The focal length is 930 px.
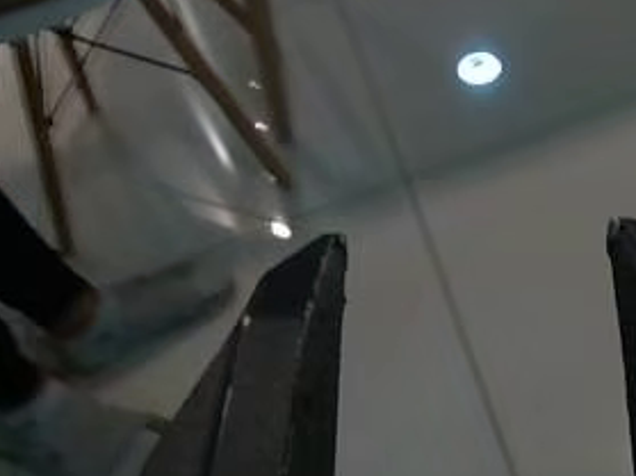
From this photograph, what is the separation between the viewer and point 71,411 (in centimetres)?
106.8

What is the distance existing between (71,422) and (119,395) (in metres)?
0.09

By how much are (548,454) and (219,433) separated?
0.89m

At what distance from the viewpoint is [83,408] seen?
3.522 feet

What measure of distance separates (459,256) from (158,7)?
1.566ft

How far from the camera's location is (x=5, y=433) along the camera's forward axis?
3.585 ft

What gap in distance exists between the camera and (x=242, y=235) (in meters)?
1.26

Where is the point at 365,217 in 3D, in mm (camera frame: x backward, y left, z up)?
(-1215, -64, 27)

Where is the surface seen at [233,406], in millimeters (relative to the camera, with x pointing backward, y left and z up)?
(-82, 7, -14)

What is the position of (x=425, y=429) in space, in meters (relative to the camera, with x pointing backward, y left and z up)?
(-0.981, -0.112, -0.197)

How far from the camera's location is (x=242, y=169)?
135.5 cm

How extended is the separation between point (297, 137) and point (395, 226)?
25.7 centimetres

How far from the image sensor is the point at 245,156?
1.37 m

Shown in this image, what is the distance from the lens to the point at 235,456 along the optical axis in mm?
78

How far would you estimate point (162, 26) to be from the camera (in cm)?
116.0

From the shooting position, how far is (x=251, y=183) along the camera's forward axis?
1.33m
